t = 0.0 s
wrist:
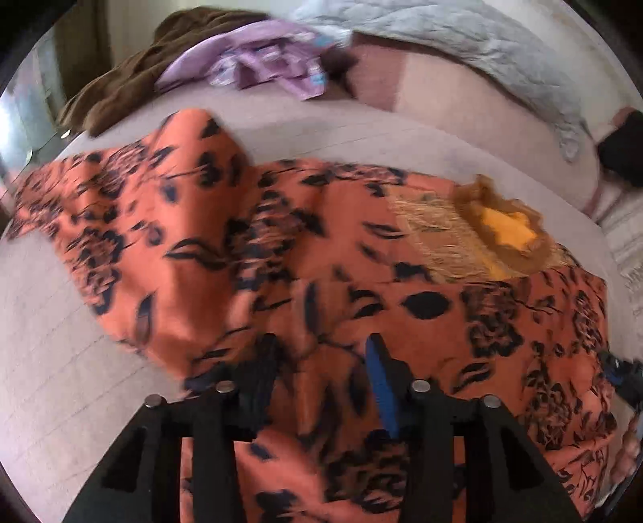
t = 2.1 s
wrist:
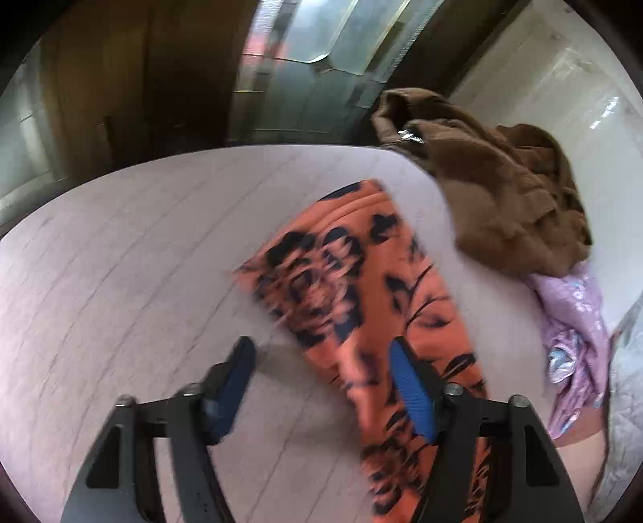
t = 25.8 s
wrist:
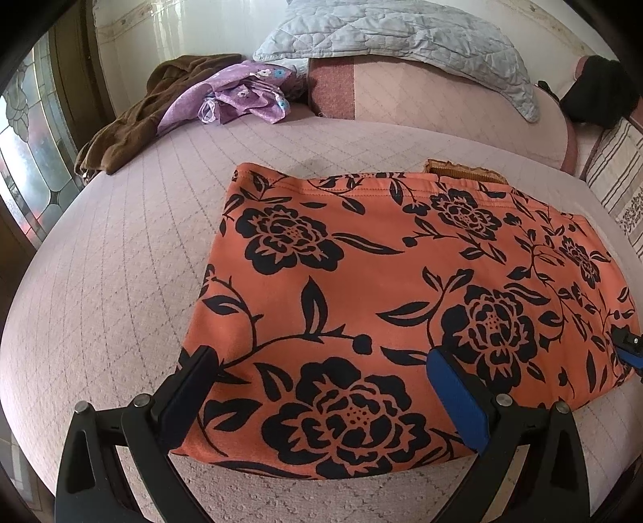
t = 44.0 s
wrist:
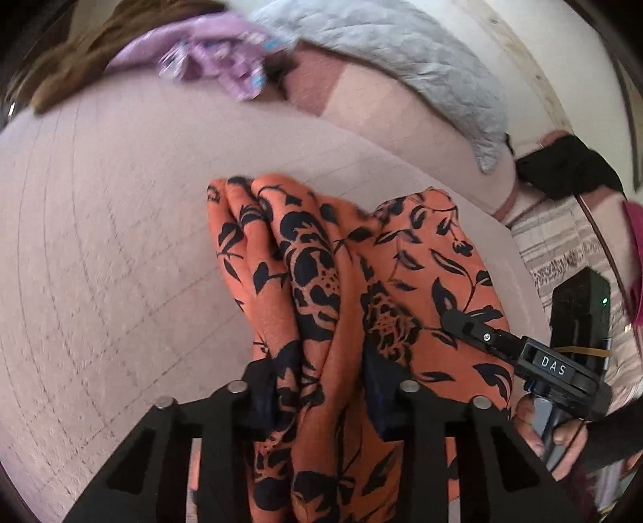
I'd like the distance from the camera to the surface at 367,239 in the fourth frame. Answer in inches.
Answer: Roughly 7.5 in
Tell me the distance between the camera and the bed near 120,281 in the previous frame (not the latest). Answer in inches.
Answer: Roughly 7.4 in
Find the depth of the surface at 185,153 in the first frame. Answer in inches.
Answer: Roughly 5.2 in
